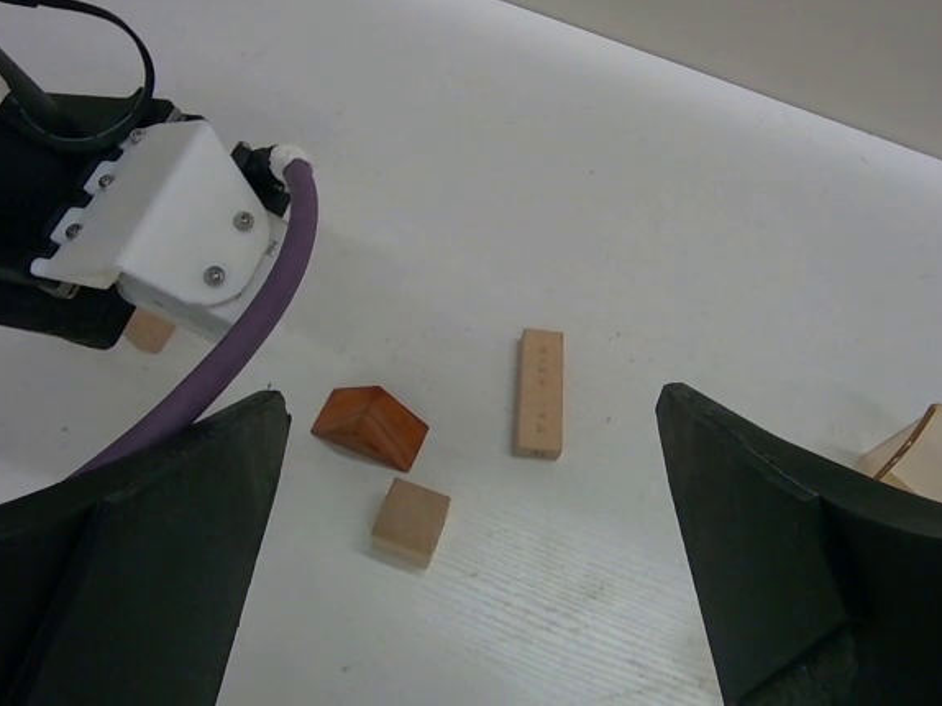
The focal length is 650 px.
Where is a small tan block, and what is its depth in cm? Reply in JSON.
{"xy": [409, 526], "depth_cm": 30.7}
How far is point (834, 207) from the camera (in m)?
0.490
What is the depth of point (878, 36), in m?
0.481
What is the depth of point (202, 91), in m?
0.481
